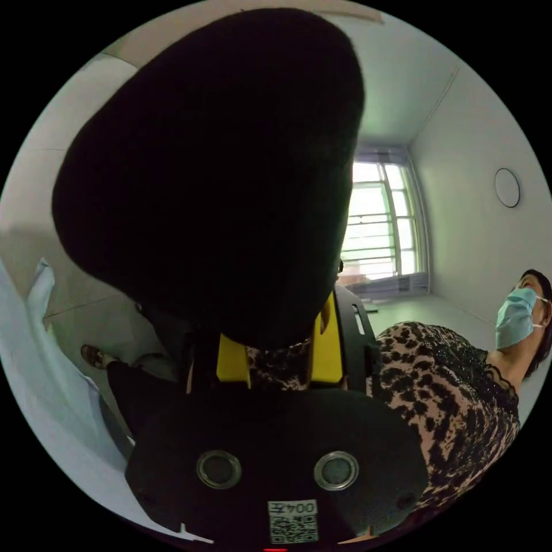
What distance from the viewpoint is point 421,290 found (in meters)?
1.989

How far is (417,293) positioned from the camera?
2.016 meters

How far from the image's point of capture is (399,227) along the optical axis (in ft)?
6.834

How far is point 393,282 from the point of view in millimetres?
2182

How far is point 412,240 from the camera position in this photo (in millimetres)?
2039

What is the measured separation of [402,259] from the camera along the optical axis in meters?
2.138

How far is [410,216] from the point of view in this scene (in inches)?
77.33

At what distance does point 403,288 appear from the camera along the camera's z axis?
2.113m

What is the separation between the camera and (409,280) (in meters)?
2.075
